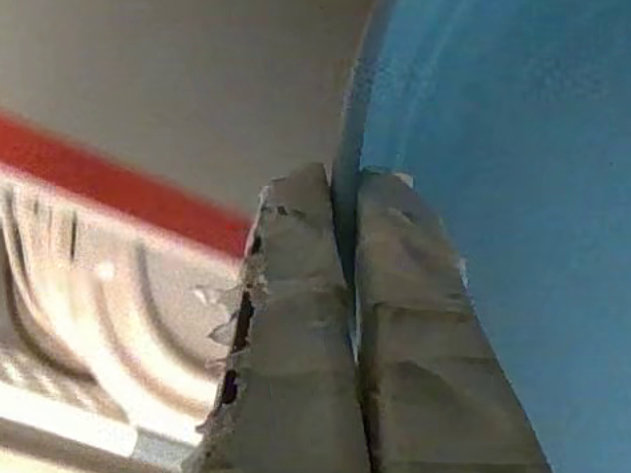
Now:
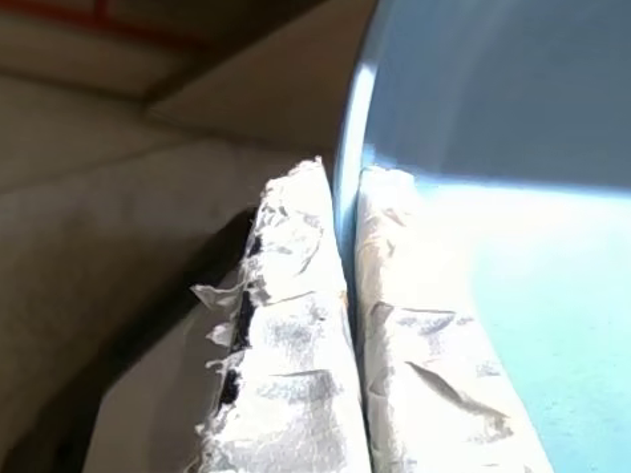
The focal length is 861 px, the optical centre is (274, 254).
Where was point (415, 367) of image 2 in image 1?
moved
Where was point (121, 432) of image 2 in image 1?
out of view
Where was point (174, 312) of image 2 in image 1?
out of view
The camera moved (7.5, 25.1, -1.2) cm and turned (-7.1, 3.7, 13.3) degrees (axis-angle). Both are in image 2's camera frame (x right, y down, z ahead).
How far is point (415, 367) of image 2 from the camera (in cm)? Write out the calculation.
Same point in image 1: it moved, so can't triangulate
Estimated depth ≈ 9.0 cm
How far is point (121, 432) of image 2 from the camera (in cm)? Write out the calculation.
Same point in image 1: out of view, so can't triangulate
Estimated depth ≈ 45.7 cm
